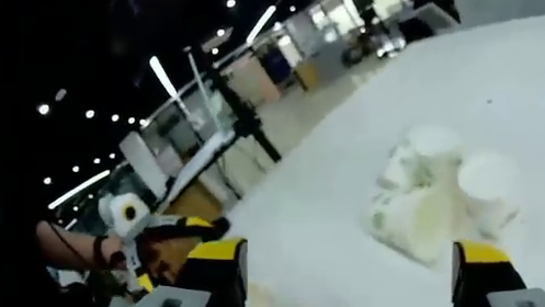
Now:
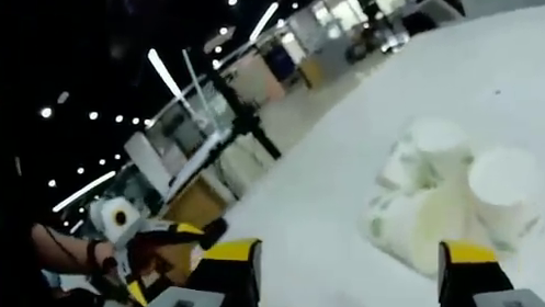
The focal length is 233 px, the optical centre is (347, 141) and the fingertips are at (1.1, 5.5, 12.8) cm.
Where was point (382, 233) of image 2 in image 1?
[384, 226]
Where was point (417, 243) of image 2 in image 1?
[415, 236]
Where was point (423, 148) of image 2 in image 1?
[421, 152]
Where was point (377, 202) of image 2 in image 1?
[379, 198]
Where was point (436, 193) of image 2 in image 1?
[430, 191]
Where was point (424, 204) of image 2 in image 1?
[420, 201]
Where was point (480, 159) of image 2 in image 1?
[470, 162]
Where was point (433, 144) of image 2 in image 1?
[431, 149]
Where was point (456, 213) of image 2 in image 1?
[448, 208]
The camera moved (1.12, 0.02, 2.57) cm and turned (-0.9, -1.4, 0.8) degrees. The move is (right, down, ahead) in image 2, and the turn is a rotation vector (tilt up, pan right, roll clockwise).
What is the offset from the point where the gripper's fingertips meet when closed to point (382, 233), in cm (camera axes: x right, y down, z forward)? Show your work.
In image 1: (384, 226)
Lens distortion: small
With the camera's turn undone = (384, 226) rotated by (0.9, 1.4, -0.8) degrees = (391, 222)
Parallax in y = 222 - 233 = -11 px
Pixels from centre = 222 - 141 = 81 px
Depth = (focal length × move down - pixels from centre × move ahead) / parallax = (233 × 0.02 - 81 × 2.57) / (-11) = (4.66 - 208.17) / (-11) = -203.51 / (-11) = 18.5 cm
Right of the camera ≈ 3.0 cm
Down from the camera ≈ 7.8 cm
From the fingertips = (right, down, depth) - fingertips = (3.0, 7.8, 18.5) - (1.1, 5.5, 12.8) = (1.9, 2.3, 5.7) cm
Would the fingertips close on that exact spot? no
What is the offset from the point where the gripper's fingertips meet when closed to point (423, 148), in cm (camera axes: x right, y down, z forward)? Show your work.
In image 1: (421, 152)
Lens distortion: small
With the camera's turn undone = (421, 152) rotated by (0.9, 1.4, -0.8) degrees = (427, 147)
Parallax in x = 427 - 423 = 4 px, too small to triangulate
Depth ≈ 18.6 cm
Right of the camera ≈ 6.3 cm
Down from the camera ≈ 0.6 cm
From the fingertips = (right, down, depth) - fingertips = (6.3, 0.6, 18.6) - (1.1, 5.5, 12.8) = (5.2, -4.9, 5.8) cm
Would the fingertips close on that exact spot? no
